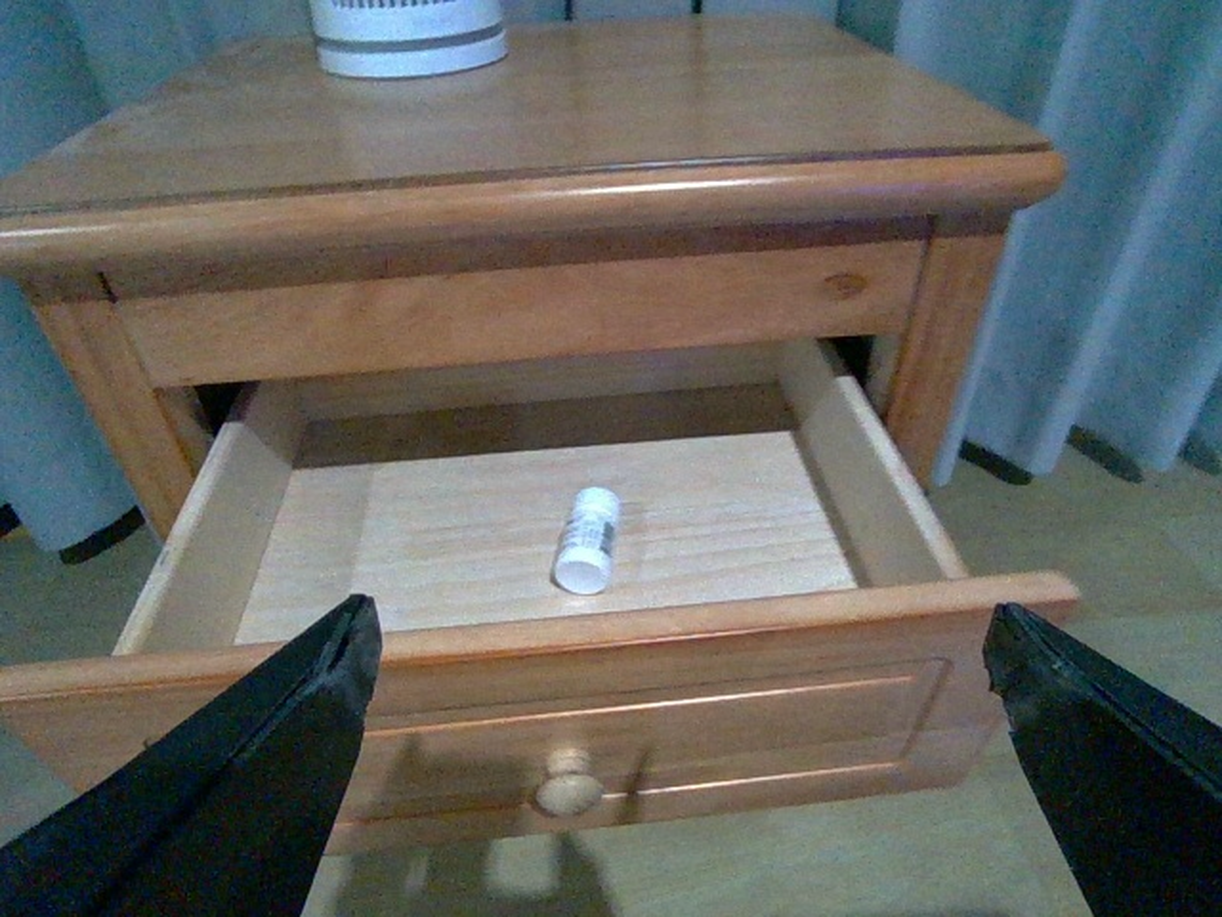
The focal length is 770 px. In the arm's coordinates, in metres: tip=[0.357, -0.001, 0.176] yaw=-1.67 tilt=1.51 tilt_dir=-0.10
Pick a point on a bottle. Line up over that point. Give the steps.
Bottle: pixel (589, 537)
Going straight down, the gripper lands: below the image
Gap right in the image ≈ -0.023 m
Gap up in the image ≈ 0.242 m
Image right, in the arm's axes = (cos(yaw), sin(yaw)) = (cos(-1.67), sin(-1.67)) = (-0.099, -0.995)
Image up, in the arm's axes = (-sin(yaw), cos(yaw)) = (0.995, -0.099)
Move = gap right × image right + gap up × image up = -0.023 × (-0.099, -0.995) + 0.242 × (0.995, -0.099) = (0.243, -0.001) m
New position = tip + move = (0.357, -0.001) + (0.243, -0.001) = (0.600, -0.002) m
Distance to move = √(0.243² + (-0.001)²) = 0.243 m
Lined up before the move (within 0.02 m)? 0.243 ≥ 0.02, so no
